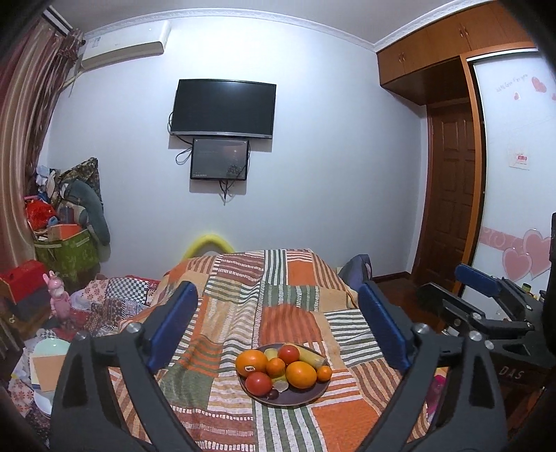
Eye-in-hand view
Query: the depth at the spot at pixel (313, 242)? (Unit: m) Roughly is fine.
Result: Looks like 1.74 m.
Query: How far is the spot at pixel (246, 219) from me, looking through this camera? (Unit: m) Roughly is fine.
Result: I'd say 1.56 m.
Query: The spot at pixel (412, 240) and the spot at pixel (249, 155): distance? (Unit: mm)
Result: That's roughly 1951 mm.
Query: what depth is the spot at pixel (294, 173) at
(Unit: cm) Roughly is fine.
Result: The spot at pixel (294, 173) sits about 158 cm away.
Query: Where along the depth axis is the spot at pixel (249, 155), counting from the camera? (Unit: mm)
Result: Somewhere near 1469 mm.
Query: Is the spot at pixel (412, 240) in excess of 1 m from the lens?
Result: Yes
